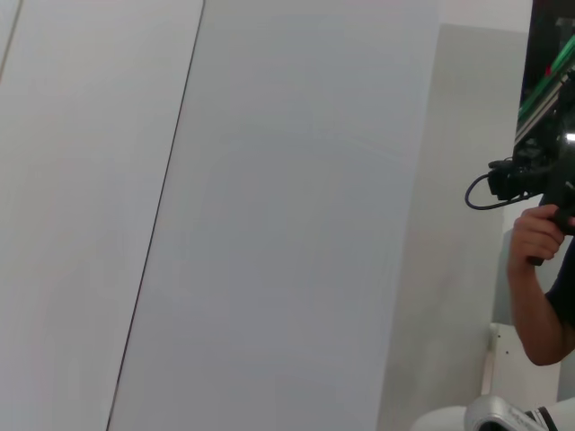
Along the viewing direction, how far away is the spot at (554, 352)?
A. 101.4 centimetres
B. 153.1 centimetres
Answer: A.
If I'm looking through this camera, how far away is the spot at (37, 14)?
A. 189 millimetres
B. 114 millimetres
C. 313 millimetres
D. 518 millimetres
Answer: D.
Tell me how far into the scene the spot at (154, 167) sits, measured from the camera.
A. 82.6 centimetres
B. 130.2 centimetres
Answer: A.
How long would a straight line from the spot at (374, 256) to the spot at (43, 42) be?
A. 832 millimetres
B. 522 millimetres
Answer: B.
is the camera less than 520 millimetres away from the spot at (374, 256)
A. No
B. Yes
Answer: A.
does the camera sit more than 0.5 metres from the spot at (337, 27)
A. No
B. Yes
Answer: B.
